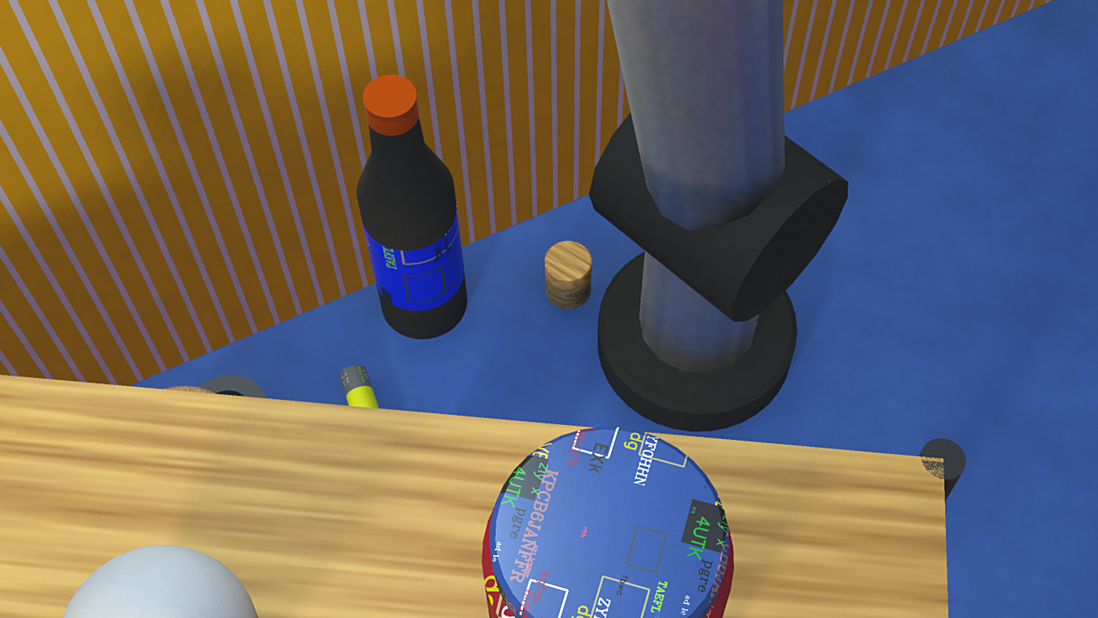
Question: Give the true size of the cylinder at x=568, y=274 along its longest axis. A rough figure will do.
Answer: 2in

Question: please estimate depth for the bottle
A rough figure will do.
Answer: 35in

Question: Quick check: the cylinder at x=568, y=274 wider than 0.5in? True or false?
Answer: true

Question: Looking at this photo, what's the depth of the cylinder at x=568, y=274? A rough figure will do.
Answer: 39in

